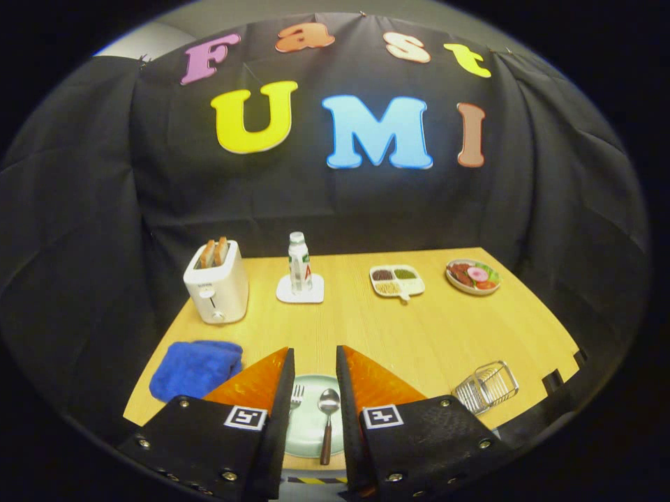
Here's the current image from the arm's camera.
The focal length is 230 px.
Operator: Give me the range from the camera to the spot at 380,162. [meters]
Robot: 0.740
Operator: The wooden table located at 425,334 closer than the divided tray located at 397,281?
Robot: Yep.
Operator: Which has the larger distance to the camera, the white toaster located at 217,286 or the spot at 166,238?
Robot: spot at 166,238
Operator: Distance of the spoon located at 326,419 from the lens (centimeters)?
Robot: 27.6
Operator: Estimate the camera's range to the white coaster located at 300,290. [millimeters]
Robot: 615
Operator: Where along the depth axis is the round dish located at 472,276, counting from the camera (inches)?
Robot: 27.8
